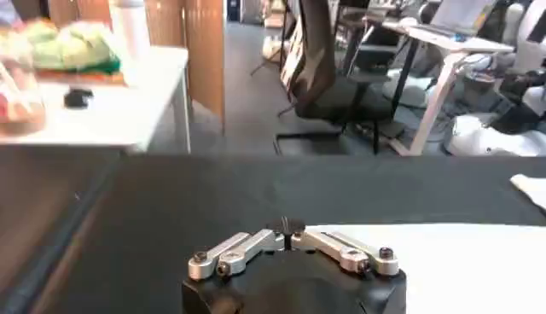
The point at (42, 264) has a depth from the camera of 26 cm.
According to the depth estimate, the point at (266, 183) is 39 cm from the camera.
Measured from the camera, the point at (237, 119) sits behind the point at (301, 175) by 194 cm.
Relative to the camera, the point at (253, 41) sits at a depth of 453 cm.
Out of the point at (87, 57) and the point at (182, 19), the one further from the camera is the point at (182, 19).
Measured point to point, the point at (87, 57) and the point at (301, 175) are 53 cm apart.
